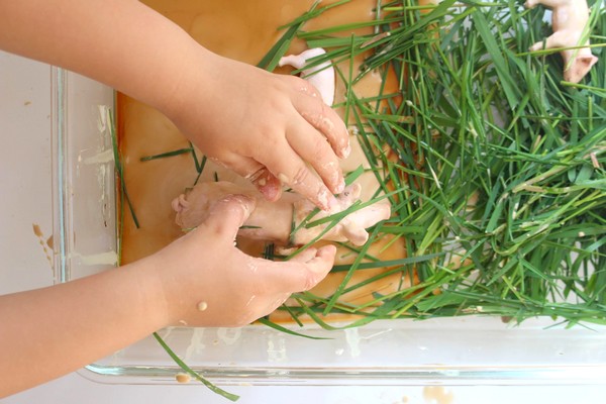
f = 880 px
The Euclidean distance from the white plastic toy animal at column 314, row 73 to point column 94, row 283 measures 0.197 m.
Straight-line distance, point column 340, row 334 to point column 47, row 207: 0.212 m.
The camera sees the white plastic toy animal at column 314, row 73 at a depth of 0.543 m.
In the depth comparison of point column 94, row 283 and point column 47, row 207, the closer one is point column 94, row 283.
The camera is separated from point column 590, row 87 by 0.540 m.
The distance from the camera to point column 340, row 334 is 0.578 m.
